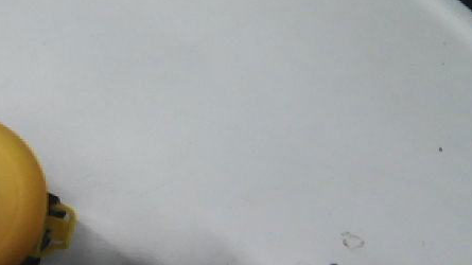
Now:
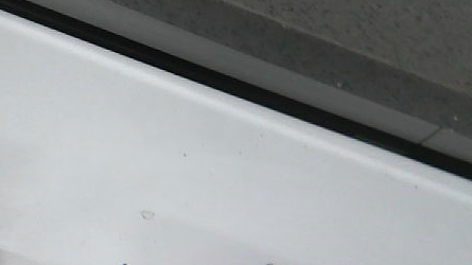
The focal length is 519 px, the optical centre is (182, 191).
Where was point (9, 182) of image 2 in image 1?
[132, 108]
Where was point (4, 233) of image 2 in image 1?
[102, 201]
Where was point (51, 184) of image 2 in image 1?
[203, 135]
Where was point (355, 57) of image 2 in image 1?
out of view
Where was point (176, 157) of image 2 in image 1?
[425, 152]
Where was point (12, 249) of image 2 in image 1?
[107, 234]
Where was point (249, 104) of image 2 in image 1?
out of view
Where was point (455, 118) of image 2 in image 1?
out of view
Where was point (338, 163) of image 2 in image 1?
out of view
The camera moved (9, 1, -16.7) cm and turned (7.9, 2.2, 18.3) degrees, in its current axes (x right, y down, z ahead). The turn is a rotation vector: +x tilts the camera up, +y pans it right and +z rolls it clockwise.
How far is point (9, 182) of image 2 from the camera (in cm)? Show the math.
Same point in image 1: (132, 108)
Lens distortion: small
Without the rotation = (132, 108) rotated by (-7.9, -2.2, -18.3) degrees = (101, 202)
Parallax in x = 101 - 9 = 92 px
Pixels from centre = 101 - 182 = -81 px
Depth = (focal length * move right - pixels from centre * move ahead) / parallax = (519 * 9 - (-81) * (-16.7)) / 92 = (4671 - 1352.7) / 92 = 3318.3 / 92 = 36.1 cm
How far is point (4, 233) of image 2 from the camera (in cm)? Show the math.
Same point in image 1: (102, 201)
Lens distortion: small
Without the rotation = (102, 201) rotated by (-7.9, -2.2, -18.3) degrees = (99, 301)
Parallax in x = 99 - 4 = 95 px
Pixels from centre = 99 - 182 = -83 px
Depth = (focal length * move right - pixels from centre * move ahead) / parallax = (519 * 9 - (-83) * (-16.7)) / 95 = (4671 - 1386.1) / 95 = 3284.9 / 95 = 34.6 cm
